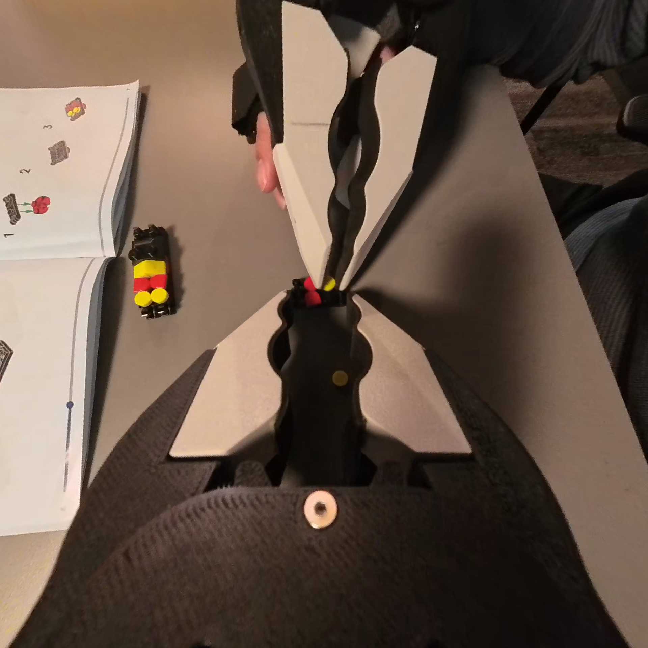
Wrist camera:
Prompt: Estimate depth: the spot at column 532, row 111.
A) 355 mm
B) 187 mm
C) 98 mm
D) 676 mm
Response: D

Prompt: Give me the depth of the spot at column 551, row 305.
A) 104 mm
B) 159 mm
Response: B

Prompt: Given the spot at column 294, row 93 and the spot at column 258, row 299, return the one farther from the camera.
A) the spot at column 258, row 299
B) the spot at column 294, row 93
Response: A

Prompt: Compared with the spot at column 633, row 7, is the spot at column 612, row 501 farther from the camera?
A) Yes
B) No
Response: B

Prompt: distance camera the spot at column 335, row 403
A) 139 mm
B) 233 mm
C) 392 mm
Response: A

